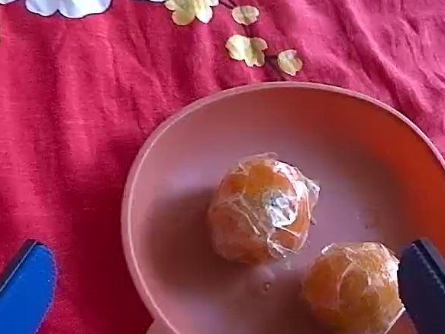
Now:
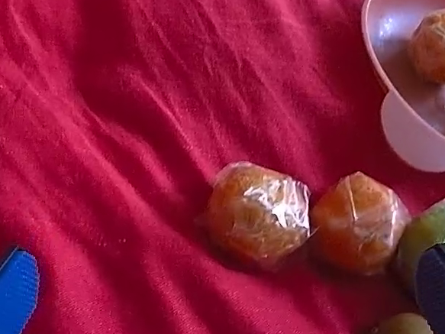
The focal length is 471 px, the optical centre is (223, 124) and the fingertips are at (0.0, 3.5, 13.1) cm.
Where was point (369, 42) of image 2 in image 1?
[132, 239]
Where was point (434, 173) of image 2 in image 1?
out of view
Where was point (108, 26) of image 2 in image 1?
out of view
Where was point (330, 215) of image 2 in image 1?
out of view
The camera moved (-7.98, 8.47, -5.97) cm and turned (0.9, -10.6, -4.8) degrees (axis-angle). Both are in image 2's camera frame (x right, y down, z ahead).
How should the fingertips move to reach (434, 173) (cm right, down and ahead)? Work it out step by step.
In image 1: out of view, so can't triangulate
Estimated depth ≈ 21.3 cm
Right of the camera ≈ 10.3 cm
Down from the camera ≈ 2.4 cm
From the fingertips = (right, down, depth) - fingertips = (10.3, 2.4, 21.3) - (0.0, 3.5, 13.1) = (10.3, -1.1, 8.2) cm
Between the fingers? no
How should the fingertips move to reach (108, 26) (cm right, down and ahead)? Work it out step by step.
In image 1: out of view, so can't triangulate
Estimated depth ≈ 22.5 cm
Right of the camera ≈ -5.7 cm
Down from the camera ≈ -4.8 cm
From the fingertips = (right, down, depth) - fingertips = (-5.7, -4.8, 22.5) - (0.0, 3.5, 13.1) = (-5.7, -8.3, 9.4) cm
Between the fingers? no
